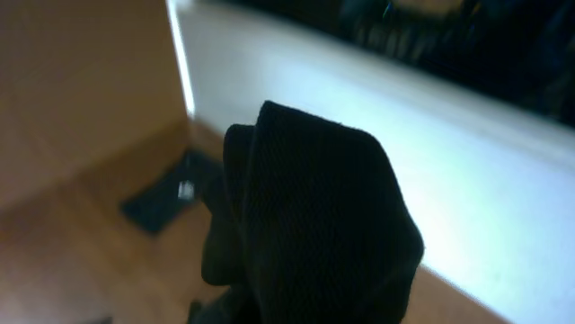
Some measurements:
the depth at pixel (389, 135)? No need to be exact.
0.57 m
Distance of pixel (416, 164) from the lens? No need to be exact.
0.56 m
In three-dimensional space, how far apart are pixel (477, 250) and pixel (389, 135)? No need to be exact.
0.28 m
